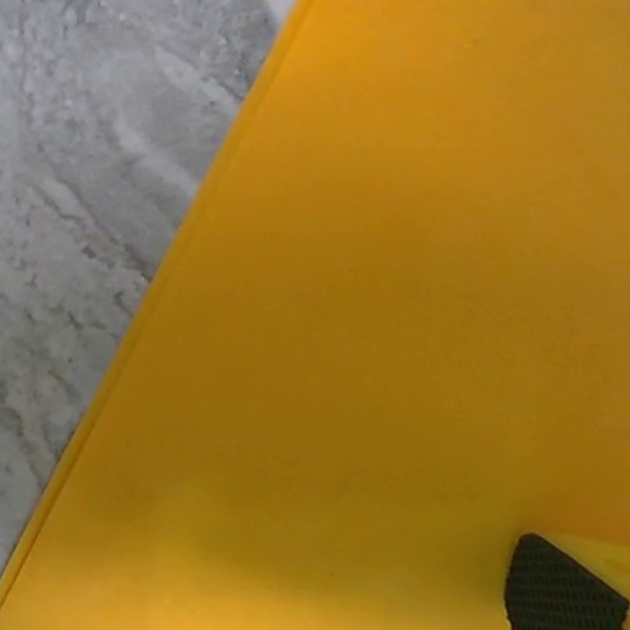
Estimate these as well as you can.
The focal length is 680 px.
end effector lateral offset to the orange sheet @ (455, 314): Right 29 millimeters
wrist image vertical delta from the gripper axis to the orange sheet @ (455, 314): Up 35 millimeters
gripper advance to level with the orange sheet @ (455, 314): 8 millimeters
